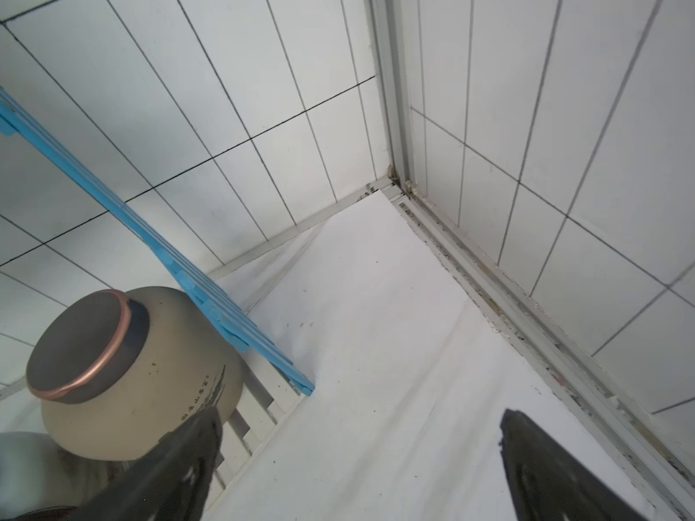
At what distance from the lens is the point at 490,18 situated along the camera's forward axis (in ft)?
0.740

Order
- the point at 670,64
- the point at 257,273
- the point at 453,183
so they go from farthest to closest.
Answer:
1. the point at 257,273
2. the point at 453,183
3. the point at 670,64

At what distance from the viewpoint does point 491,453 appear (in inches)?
9.43

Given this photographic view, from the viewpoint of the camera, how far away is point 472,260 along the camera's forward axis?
388 millimetres

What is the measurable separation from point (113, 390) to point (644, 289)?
15.07 inches

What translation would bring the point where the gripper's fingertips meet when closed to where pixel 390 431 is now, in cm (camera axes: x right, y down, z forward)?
(3.5, 9.7, 17.4)

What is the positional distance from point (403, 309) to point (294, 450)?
17.2cm

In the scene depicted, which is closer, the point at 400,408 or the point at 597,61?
the point at 597,61

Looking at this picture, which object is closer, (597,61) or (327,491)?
(597,61)

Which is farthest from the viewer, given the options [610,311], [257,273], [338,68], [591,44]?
[257,273]

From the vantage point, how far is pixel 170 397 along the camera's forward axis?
0.212 meters

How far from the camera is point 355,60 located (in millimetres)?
364

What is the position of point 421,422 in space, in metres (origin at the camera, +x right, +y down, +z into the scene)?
(0.069, 0.139, 0.266)

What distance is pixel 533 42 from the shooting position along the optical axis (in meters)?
0.202

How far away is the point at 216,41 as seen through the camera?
30.1 cm

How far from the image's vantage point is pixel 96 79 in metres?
0.285

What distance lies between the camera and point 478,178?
1.103ft

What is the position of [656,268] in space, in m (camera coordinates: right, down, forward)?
(0.217, 0.006, 0.195)

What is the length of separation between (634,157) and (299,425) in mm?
335

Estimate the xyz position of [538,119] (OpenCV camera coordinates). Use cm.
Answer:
(15.4, -10.5, 22.7)

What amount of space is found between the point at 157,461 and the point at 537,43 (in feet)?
0.949

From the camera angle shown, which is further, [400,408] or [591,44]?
[400,408]

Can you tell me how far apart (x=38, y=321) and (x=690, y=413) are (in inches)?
28.42

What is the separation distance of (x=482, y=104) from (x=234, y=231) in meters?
0.362

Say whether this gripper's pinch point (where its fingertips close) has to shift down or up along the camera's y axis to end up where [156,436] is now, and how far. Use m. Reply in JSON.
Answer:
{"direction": "down", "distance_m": 0.067}

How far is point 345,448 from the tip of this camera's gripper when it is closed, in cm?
20.9

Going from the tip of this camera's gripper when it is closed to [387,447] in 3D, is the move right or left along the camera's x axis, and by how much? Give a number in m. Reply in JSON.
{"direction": "right", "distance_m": 0.032}
